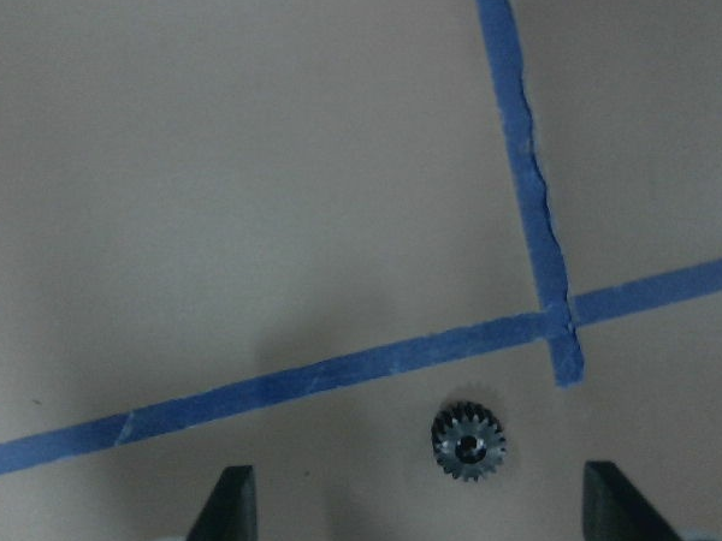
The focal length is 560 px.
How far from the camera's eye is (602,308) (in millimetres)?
170

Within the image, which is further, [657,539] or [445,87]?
[445,87]

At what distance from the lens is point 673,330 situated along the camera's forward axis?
0.17 m

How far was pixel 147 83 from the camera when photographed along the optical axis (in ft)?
0.54

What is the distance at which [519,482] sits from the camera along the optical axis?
0.18 m

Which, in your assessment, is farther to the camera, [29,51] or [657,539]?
[29,51]

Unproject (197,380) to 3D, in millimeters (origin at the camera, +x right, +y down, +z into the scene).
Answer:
(-51, 34, 175)

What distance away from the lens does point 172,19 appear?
161mm

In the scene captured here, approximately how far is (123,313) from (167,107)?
6.4 centimetres

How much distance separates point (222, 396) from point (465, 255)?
0.287ft

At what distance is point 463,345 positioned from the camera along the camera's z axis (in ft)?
0.56

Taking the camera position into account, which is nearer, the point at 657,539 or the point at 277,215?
the point at 657,539

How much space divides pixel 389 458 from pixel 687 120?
13.7cm

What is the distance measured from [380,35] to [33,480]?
176 millimetres

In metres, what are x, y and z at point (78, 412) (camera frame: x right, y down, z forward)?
(-0.089, 0.045, 0.177)

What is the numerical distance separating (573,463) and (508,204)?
86mm

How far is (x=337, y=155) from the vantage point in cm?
16.5

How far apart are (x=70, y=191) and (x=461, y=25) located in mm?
125

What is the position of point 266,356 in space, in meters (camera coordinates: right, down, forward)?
(-0.029, 0.027, 0.174)

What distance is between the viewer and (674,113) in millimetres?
162

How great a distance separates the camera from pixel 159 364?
6.88 inches
